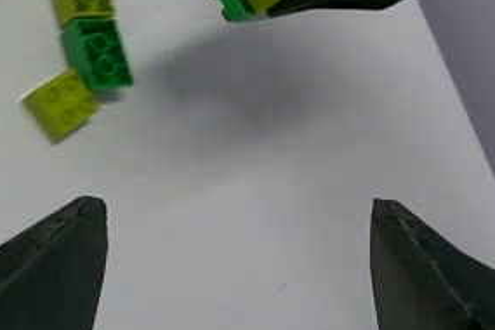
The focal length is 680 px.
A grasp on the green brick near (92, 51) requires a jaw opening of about 1.4 inches.
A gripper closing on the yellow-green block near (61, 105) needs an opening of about 1.4 inches.
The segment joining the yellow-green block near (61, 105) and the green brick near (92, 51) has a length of 1.8 inches.
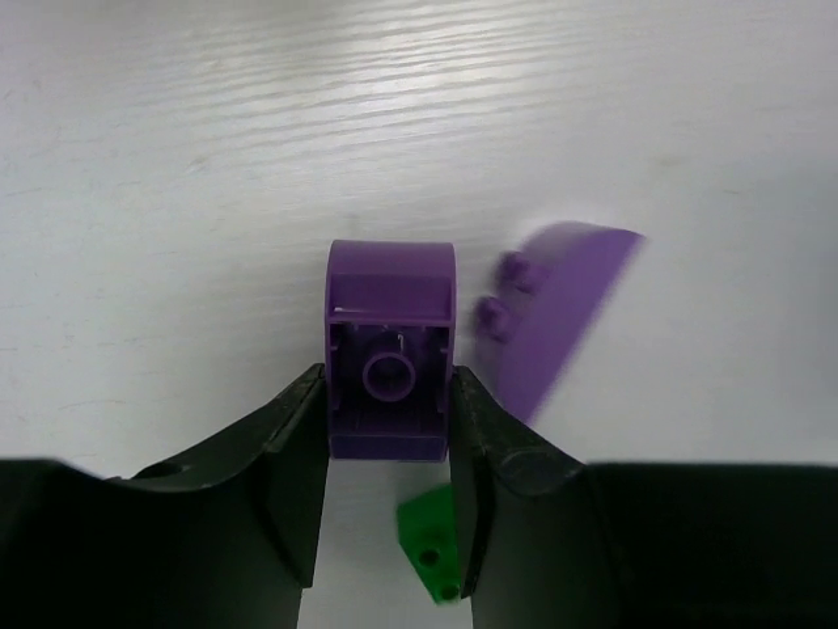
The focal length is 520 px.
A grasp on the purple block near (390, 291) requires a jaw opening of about 1.2 inches.
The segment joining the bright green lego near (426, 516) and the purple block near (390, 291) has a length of 3.5 inches.
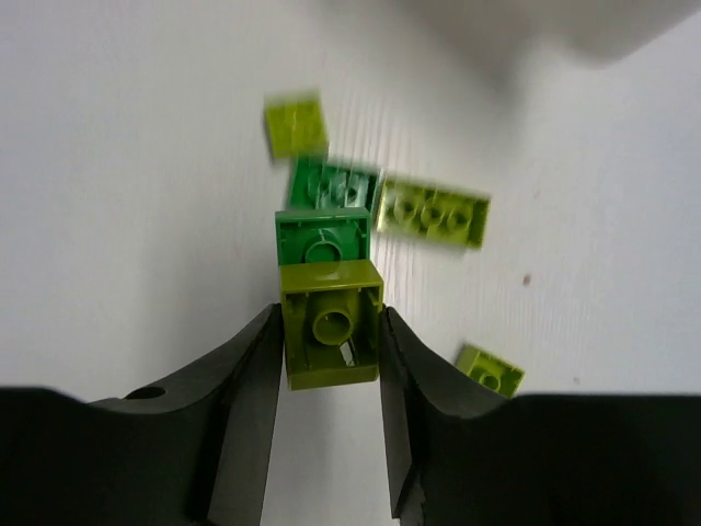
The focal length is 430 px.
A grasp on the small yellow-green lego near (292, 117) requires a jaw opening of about 1.2 inches.
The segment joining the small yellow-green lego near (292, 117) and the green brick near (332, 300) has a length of 5.6 inches.
